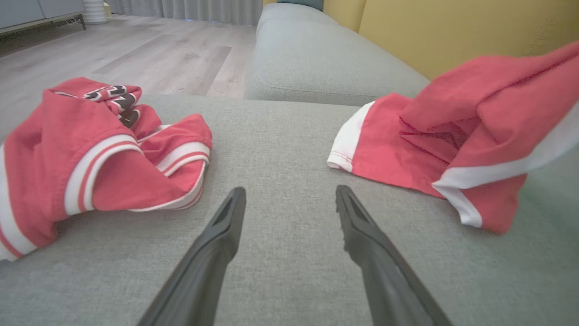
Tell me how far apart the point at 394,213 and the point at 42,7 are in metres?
2.840

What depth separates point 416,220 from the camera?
193mm

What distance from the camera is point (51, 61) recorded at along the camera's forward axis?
4.768 ft

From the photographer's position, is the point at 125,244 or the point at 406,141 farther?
the point at 406,141

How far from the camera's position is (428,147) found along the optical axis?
0.237 meters

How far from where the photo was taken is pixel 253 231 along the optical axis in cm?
17.3

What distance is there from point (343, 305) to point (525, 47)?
0.696m

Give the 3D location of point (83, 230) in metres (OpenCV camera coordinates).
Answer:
(-0.153, 0.050, 0.161)

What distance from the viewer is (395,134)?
26.3 centimetres

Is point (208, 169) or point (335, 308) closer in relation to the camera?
point (335, 308)

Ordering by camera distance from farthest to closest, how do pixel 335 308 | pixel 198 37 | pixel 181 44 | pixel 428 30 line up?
pixel 198 37 > pixel 181 44 > pixel 428 30 > pixel 335 308

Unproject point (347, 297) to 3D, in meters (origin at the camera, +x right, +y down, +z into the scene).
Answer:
(0.038, 0.087, 0.143)

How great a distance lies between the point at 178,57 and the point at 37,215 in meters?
1.939

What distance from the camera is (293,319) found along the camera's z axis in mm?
132

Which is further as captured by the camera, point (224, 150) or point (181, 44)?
point (181, 44)

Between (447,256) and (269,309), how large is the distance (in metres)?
0.140

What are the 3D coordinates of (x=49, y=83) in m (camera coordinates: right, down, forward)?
(-1.304, -0.436, 1.191)

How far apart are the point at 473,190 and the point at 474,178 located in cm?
1.9

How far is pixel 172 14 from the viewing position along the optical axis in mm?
3065

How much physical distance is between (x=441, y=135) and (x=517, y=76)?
83 millimetres

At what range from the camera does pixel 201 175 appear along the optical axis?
191 mm

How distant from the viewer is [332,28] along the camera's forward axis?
1176mm

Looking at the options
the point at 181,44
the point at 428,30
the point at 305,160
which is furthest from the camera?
the point at 181,44
